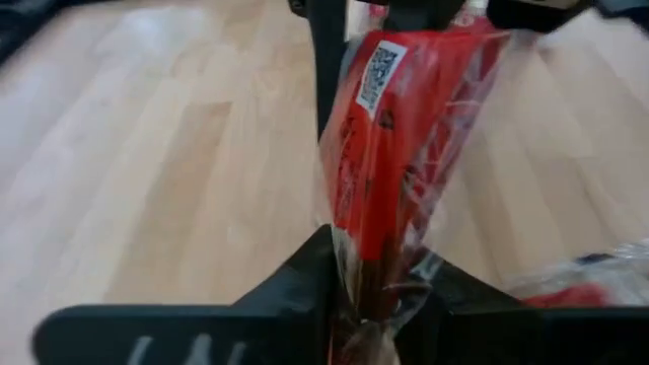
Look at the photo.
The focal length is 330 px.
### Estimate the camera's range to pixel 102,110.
About 13 inches

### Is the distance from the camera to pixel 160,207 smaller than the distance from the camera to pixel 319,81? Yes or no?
No

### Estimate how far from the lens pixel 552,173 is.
About 9 inches

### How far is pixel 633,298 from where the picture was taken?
About 6 inches

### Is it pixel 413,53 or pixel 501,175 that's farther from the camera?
Pixel 501,175

